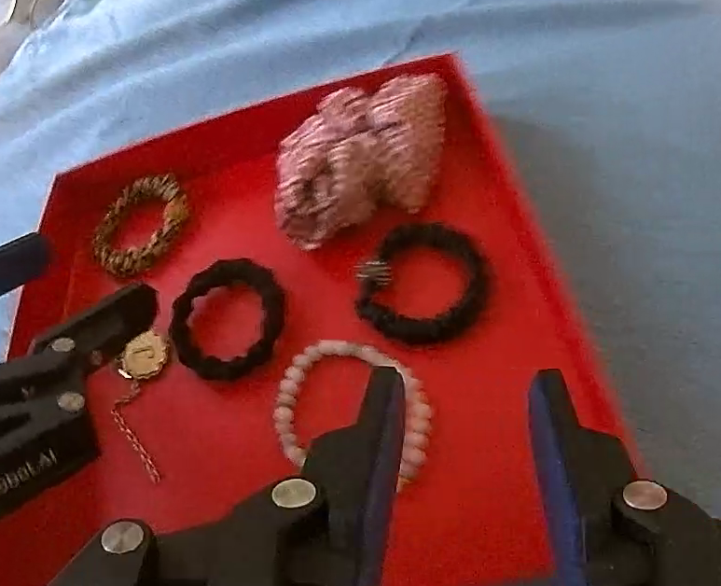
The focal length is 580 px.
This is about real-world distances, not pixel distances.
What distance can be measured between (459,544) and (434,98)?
192 mm

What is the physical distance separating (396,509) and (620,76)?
25.5cm

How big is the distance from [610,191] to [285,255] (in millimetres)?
152

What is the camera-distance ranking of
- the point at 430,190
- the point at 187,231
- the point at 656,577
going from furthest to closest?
the point at 187,231
the point at 430,190
the point at 656,577

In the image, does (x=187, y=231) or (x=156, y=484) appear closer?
(x=156, y=484)

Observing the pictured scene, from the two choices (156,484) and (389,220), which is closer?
(156,484)

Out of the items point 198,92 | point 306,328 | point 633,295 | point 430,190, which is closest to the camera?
point 633,295

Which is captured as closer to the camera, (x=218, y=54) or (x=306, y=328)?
(x=306, y=328)

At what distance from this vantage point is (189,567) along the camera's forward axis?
72 mm

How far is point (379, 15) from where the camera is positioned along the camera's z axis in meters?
0.360

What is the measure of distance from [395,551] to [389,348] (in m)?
0.078

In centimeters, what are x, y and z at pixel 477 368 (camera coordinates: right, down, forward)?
(4.3, 2.8, 20.8)

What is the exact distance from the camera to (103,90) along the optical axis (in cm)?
38.5

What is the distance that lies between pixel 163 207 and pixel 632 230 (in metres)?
0.237

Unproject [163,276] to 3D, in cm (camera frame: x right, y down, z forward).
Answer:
(-9.8, -0.6, 27.4)

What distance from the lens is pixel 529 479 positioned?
0.592 ft

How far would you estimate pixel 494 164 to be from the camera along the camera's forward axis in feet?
0.755

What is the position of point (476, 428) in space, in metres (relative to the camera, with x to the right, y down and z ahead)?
(0.040, 0.048, 0.196)

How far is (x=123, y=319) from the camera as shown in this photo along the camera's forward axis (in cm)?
18.2

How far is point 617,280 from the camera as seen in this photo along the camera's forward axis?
215mm

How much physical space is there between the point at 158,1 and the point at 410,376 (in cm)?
41.8

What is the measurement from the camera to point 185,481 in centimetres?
21.2

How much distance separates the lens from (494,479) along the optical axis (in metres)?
0.184
